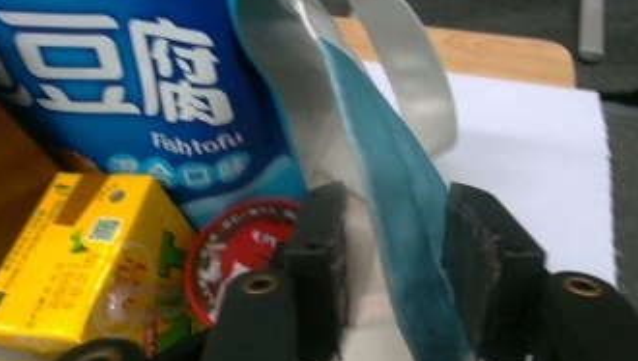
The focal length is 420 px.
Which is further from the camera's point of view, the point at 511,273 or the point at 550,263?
the point at 550,263

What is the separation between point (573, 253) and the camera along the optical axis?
0.787ft

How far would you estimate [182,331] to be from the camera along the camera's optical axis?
194 millimetres

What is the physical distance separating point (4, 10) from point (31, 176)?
0.060 meters

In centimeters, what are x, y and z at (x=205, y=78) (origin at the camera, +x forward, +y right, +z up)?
(14.7, -3.8, 3.4)

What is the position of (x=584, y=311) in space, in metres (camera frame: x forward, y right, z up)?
(0.059, 0.040, -0.020)

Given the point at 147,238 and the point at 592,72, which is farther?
the point at 592,72

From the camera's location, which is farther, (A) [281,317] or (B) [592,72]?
(B) [592,72]

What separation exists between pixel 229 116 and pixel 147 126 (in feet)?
0.104

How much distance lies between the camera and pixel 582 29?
1.276 meters

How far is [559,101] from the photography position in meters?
0.313

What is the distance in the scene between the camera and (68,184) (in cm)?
17.0

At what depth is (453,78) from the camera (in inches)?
13.47

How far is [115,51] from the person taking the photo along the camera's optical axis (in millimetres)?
149

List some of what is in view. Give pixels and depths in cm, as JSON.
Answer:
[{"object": "red round tin", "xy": [238, 249], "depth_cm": 18.0}, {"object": "yellow carton", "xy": [78, 259], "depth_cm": 14.9}]

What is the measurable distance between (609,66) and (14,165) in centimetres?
148.2

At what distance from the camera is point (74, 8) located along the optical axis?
144 mm

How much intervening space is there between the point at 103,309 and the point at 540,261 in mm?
136
